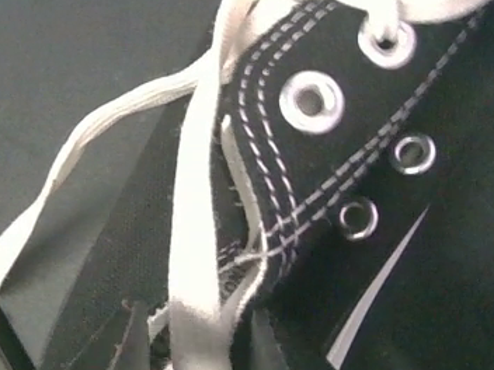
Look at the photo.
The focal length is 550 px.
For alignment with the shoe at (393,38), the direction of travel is right.
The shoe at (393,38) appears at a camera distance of 9.0 cm.
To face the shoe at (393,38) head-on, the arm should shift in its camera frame up.
